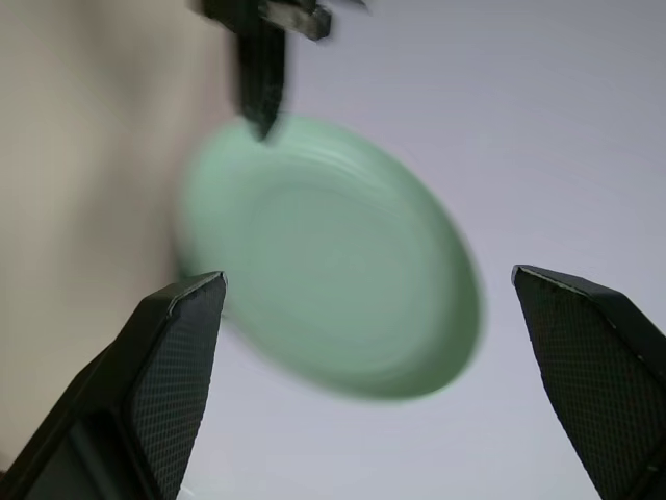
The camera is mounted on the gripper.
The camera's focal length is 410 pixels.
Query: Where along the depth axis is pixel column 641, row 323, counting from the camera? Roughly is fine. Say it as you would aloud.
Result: Sixty-seven millimetres
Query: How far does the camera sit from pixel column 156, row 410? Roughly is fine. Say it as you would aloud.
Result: Sixty-four millimetres
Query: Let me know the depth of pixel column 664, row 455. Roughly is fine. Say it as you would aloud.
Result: Fifty-nine millimetres
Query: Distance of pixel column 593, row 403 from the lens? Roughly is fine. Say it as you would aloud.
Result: Seventy-two millimetres
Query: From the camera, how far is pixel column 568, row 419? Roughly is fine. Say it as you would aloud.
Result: Eighty millimetres
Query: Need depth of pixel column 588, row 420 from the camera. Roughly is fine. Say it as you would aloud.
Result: Seventy-four millimetres
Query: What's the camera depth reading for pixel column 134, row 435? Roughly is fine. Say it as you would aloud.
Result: Fifty-nine millimetres
